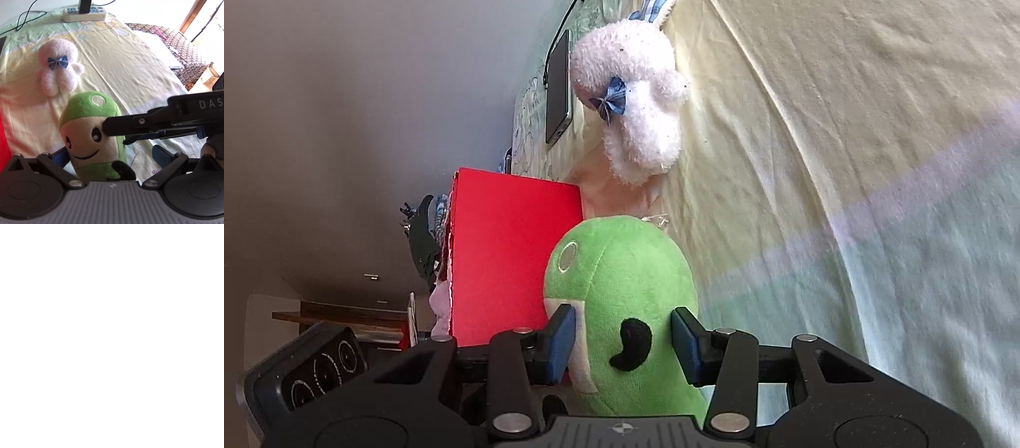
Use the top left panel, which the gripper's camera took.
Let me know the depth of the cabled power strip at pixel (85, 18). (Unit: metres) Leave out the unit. 0.36
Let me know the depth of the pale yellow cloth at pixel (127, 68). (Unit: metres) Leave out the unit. 0.30
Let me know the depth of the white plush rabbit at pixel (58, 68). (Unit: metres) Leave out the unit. 0.21
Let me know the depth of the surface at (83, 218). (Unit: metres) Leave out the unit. 0.04
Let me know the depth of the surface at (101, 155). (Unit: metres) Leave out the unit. 0.11
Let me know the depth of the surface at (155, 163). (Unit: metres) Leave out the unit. 0.21
